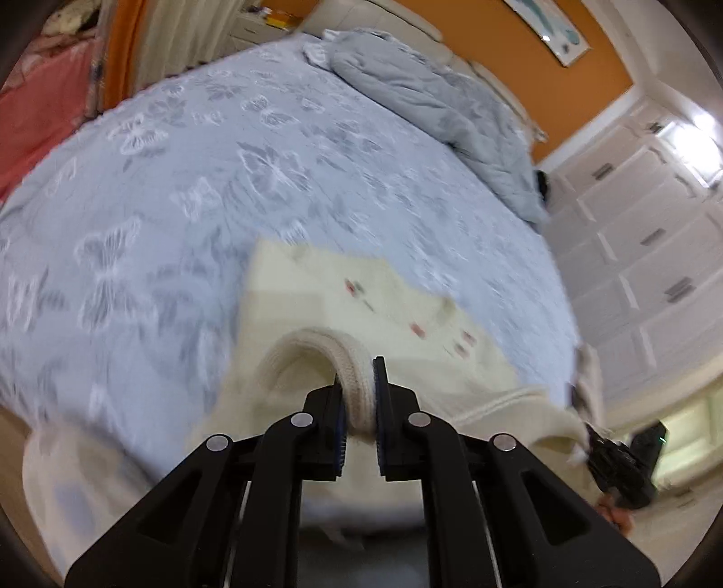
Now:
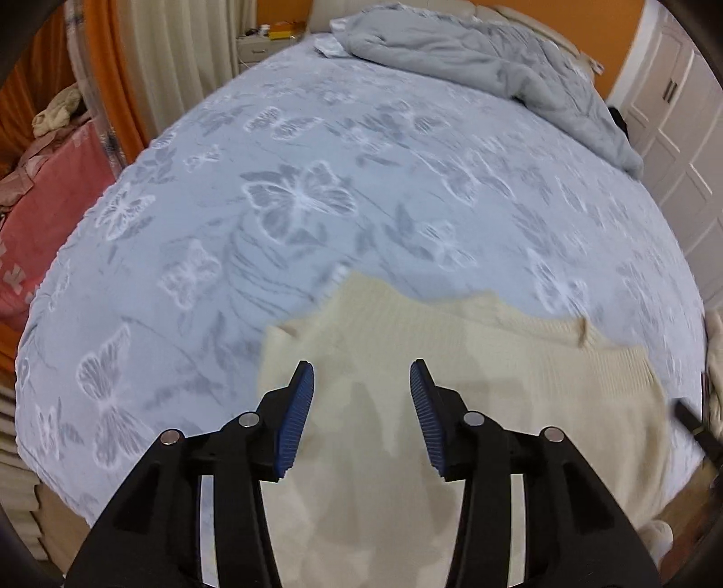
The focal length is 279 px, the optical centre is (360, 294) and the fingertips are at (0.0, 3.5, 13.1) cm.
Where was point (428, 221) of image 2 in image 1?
[353, 211]
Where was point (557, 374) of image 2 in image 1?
[423, 321]
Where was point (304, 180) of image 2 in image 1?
[281, 161]
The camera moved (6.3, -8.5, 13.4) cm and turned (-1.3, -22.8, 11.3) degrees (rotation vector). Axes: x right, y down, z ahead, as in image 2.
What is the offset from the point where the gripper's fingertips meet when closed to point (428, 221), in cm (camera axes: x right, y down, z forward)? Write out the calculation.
Same point in image 1: (353, 211)
Lens distortion: small
Corrected for the turn = (353, 211) rotated by (1.3, 22.8, -11.3) degrees = (450, 190)
Shift in y = 190 − 221 = -31 px
Pixels from centre = 190 − 294 = -104 px
Depth = (focal length × move down − pixels from centre × move ahead) ÷ shift = (279 × (-8.5) − (-104) × 13.4) ÷ (-31) = (-2371.5 − (-1393.6)) ÷ (-31) = -977.9 ÷ (-31) = 31.5 cm
Right of the camera ≈ 8.0 cm
Down from the camera ≈ -8.6 cm
Offset = (right, down, depth) − fingertips = (8.0, -8.6, 31.5) − (0.0, 3.5, 13.1) = (8.0, -12.1, 18.4) cm
Is that point where the fingertips would close? no
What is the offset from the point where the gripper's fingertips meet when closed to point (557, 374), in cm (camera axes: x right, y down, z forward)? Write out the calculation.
Same point in image 1: (423, 321)
Lens distortion: too large to triangulate
Depth ≈ 22.1 cm
Right of the camera ≈ 19.9 cm
Down from the camera ≈ 8.1 cm
Offset = (right, down, depth) − fingertips = (19.9, 8.1, 22.1) − (0.0, 3.5, 13.1) = (19.9, 4.6, 9.0) cm
Is that point where the fingertips would close? no
